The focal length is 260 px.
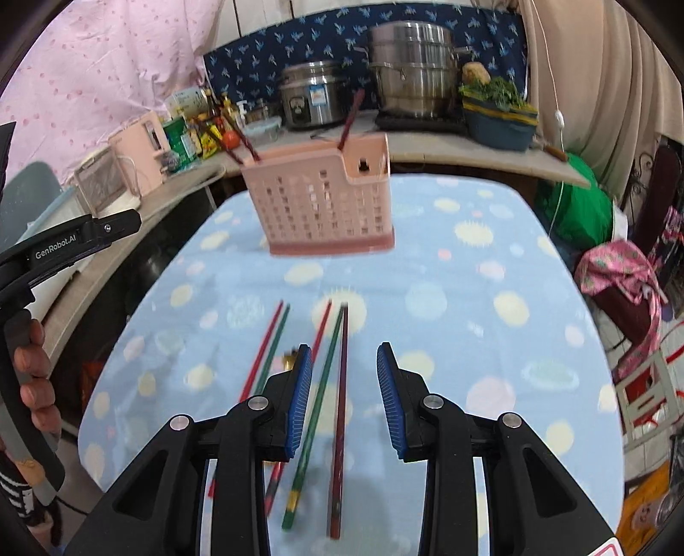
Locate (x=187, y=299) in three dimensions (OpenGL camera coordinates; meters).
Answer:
(-0.238, -0.018, -0.353)

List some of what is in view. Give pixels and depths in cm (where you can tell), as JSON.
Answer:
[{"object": "cloth", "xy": [362, 386], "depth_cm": 23.2}, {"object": "small gold utensil", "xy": [292, 358]}]

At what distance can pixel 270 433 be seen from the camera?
0.07 metres

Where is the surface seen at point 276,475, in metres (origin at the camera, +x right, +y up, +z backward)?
(-0.057, -0.159, -0.177)

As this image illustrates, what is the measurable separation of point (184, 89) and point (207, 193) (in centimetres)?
73.2

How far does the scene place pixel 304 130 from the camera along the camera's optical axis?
831 mm

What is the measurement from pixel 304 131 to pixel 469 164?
602mm

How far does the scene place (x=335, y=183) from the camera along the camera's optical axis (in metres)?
0.29

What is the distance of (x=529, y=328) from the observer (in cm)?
23.7

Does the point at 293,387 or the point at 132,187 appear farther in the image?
the point at 132,187

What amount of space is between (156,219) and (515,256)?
0.69 meters

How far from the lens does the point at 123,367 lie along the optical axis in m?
0.27

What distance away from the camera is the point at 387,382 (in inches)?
3.74

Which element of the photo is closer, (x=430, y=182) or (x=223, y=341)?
(x=223, y=341)

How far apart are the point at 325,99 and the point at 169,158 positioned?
578 millimetres

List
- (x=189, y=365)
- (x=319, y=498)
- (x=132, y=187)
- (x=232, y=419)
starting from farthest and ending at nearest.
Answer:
(x=132, y=187) → (x=189, y=365) → (x=319, y=498) → (x=232, y=419)

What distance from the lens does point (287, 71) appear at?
2.211 feet

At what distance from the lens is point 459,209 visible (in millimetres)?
414
